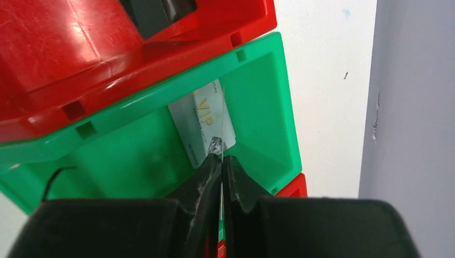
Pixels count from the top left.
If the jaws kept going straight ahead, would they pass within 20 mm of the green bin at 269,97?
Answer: no
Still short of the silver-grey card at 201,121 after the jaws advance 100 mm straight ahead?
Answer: no
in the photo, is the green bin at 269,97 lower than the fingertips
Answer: no
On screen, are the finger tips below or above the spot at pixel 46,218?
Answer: above
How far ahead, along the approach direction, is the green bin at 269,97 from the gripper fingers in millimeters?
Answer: approximately 46 mm
